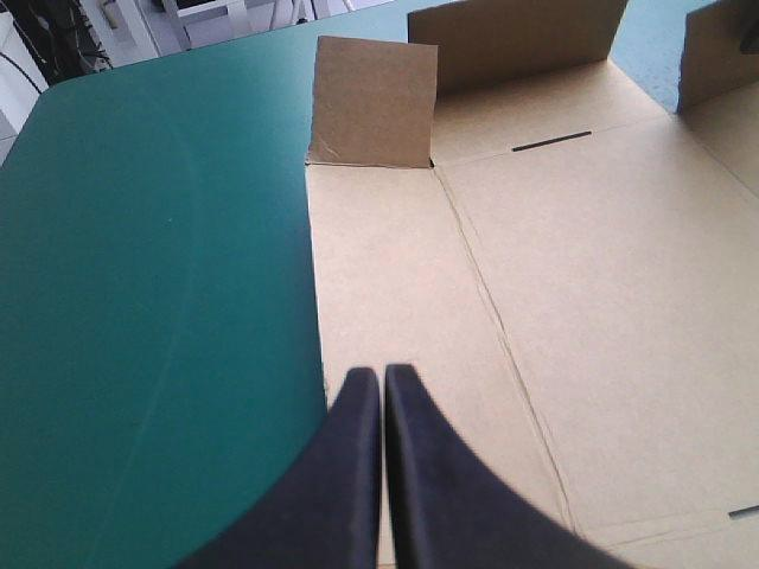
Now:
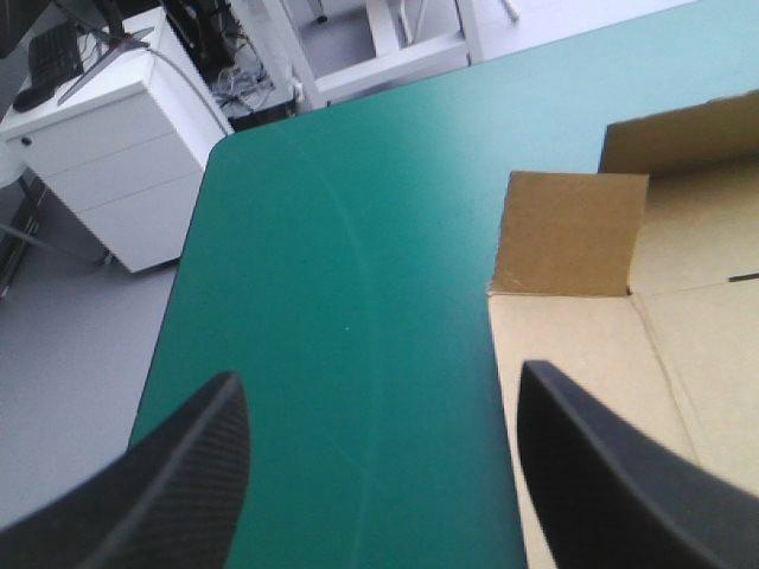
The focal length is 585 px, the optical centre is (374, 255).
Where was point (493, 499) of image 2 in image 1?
[302, 326]
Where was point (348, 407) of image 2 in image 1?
[165, 277]
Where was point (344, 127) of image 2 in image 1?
[184, 69]
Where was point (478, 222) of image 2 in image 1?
[307, 130]
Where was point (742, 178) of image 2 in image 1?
[527, 85]
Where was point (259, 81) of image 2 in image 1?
hidden
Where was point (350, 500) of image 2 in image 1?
[160, 349]
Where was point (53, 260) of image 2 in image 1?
out of view
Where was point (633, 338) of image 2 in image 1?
[433, 195]
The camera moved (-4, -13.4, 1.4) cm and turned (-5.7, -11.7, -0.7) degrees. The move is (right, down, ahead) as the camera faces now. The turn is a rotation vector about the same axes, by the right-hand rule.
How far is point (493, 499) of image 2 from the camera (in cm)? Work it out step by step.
Same point in image 1: (302, 326)
Lens distortion: small
With the camera's turn undone = (302, 326) rotated by (5.7, 11.7, 0.7) degrees = (422, 267)
Disparity in y = 267 - 499 = -232 px
Pixels from centre = 267 - 255 = 12 px
Depth = (focal length · move down - pixels from centre · move ahead) / disparity = (585 · (-13.4) - 12 · 1.4) / (-232) = (-7839 - 16.8) / (-232) = -7855.8 / (-232) = 33.9 cm
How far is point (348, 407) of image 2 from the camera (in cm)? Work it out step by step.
Same point in image 1: (165, 277)
Lens distortion: small
With the camera's turn undone = (165, 277) rotated by (5.7, 11.7, 0.7) degrees = (292, 217)
Disparity in y = 217 - 407 = -190 px
Pixels from centre = 217 - 255 = -38 px
Depth = (focal length · move down - pixels from centre · move ahead) / disparity = (585 · (-13.4) - (-38) · 1.4) / (-190) = (-7839 - (-53.2)) / (-190) = -7785.8 / (-190) = 41.0 cm
